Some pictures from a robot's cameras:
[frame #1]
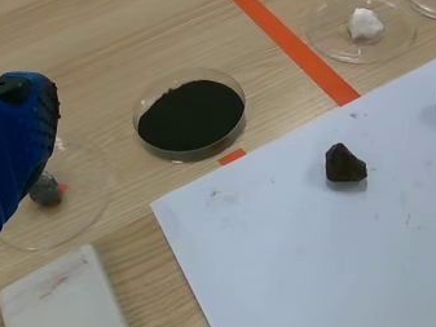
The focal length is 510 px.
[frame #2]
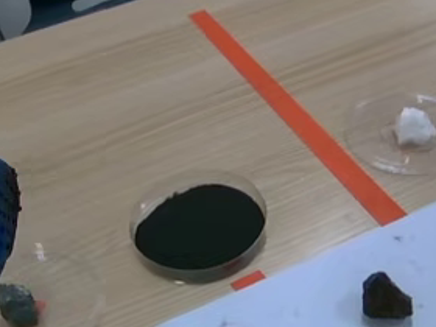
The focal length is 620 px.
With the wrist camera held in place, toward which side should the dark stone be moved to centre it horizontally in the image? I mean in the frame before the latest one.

left

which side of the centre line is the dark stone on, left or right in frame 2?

right

